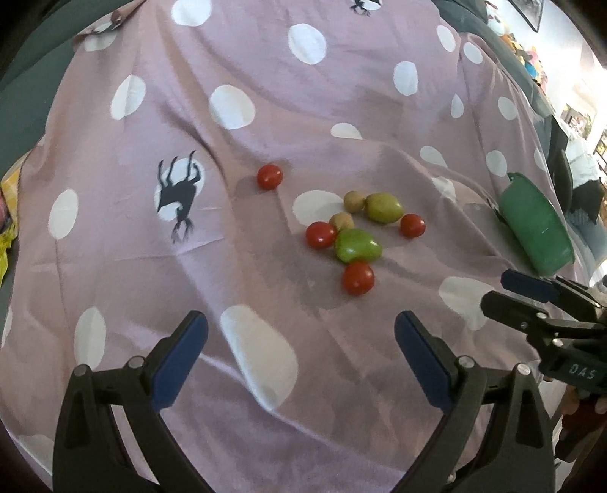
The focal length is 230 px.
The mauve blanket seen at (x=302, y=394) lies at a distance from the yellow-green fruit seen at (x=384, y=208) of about 200mm.
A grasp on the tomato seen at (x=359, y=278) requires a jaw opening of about 28mm.
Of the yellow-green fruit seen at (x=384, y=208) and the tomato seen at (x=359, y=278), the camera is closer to the tomato.
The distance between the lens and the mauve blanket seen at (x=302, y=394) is 120mm.
